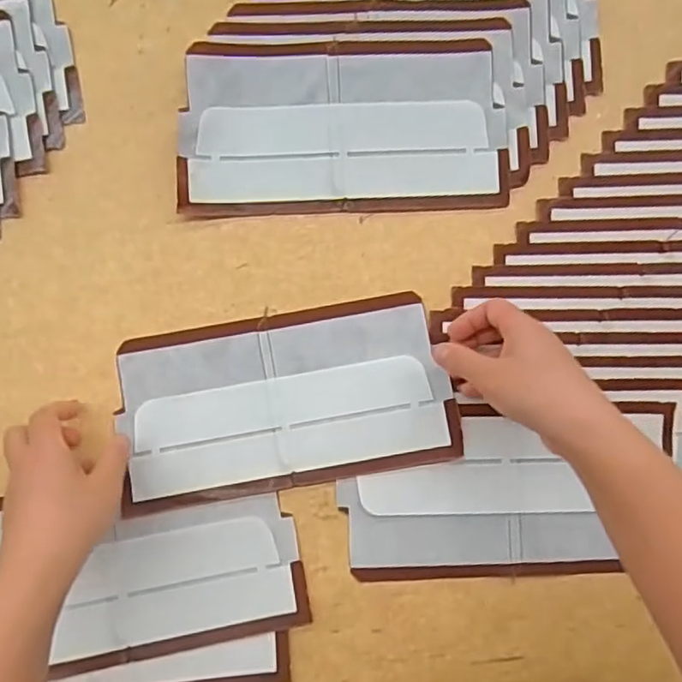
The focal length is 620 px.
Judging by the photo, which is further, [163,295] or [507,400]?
[163,295]

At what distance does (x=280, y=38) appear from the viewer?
0.460 metres

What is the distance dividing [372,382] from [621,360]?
0.615ft

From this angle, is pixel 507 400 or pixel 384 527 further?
pixel 384 527

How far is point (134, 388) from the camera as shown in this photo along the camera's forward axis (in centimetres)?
45.6

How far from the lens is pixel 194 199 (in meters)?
0.456

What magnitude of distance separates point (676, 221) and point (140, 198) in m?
0.404

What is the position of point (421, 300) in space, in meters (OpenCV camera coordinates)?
(0.061, -0.031, 0.467)

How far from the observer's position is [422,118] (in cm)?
46.6

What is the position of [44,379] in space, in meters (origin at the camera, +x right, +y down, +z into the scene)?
(-0.216, 0.028, 0.449)

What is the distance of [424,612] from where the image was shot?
17.64 inches

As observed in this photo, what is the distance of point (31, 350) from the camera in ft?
1.478

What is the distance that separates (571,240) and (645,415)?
0.463 feet

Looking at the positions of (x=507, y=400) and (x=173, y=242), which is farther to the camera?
(x=173, y=242)

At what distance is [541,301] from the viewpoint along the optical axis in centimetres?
46.7

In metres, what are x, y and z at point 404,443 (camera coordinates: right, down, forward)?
(0.047, 0.075, 0.454)

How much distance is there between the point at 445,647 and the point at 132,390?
0.969ft

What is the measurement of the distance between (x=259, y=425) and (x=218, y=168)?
7.58 inches

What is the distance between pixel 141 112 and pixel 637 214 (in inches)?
15.14

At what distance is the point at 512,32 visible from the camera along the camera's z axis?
18.36 inches

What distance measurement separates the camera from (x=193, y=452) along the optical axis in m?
0.451
